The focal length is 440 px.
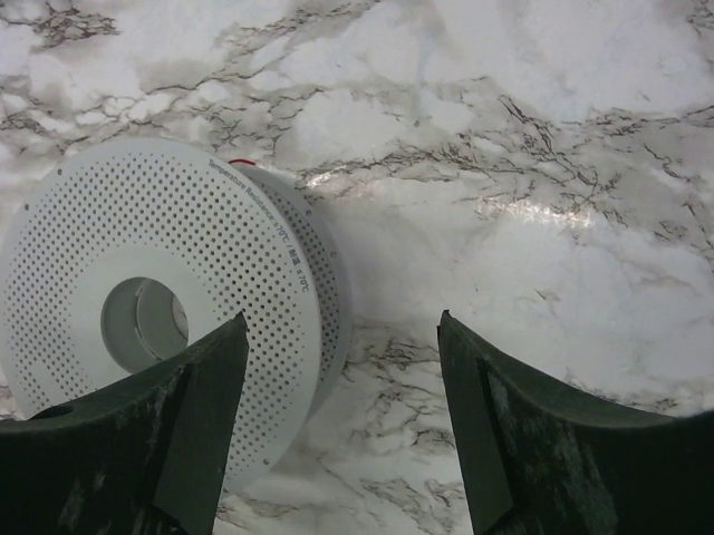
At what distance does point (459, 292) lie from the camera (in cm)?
25.9

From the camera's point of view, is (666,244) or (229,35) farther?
(229,35)

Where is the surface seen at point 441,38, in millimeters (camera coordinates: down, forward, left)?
(-133, 250, -47)

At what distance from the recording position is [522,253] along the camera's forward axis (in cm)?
25.0

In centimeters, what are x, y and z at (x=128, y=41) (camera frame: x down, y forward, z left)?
(-15.4, 29.3, 15.6)

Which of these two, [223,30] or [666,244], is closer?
[666,244]

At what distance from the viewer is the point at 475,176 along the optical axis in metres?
0.252

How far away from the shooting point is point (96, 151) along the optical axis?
0.229 metres

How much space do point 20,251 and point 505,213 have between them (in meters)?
0.276

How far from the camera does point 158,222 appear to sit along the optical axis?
224 millimetres

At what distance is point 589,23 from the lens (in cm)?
23.3

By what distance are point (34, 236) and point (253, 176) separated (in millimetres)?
127

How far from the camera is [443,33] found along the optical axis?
24.9 cm

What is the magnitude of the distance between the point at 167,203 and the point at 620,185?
24.0cm

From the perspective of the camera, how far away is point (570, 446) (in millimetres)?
57

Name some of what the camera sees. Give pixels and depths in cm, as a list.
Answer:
- spool (167,240): 22.3 cm

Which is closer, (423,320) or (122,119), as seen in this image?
(423,320)

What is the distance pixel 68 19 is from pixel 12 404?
0.292 meters
